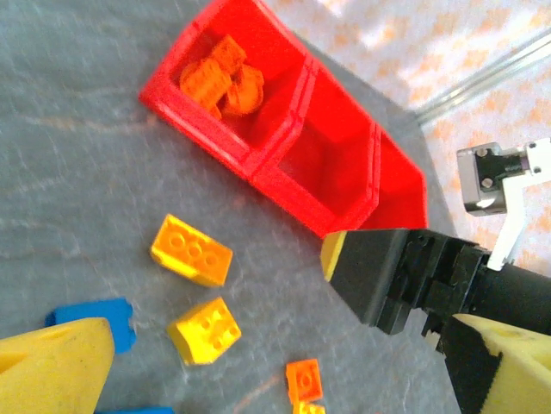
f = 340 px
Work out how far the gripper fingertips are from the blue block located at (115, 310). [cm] 14.9
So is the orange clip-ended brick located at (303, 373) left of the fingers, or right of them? right
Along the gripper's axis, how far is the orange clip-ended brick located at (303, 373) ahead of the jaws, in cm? 14.1
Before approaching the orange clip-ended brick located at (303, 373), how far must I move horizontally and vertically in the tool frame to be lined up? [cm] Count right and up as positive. 2.6, -19.6
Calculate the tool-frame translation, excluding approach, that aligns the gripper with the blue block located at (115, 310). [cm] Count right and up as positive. -9.7, -7.3
